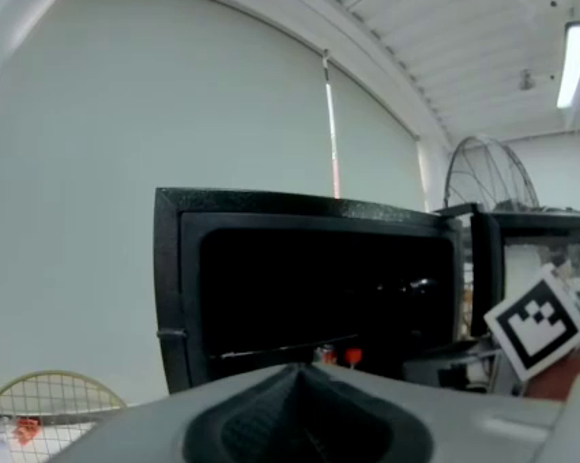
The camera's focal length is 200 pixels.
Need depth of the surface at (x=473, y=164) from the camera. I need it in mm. Approximately 2697 millimeters
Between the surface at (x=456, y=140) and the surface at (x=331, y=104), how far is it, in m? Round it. Approximately 3.20 meters
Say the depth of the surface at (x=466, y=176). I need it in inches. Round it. Approximately 107 inches
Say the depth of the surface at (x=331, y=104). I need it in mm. Approximately 1398 millimeters
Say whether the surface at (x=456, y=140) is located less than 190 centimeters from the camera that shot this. No
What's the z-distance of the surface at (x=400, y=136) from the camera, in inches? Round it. Approximately 84 inches
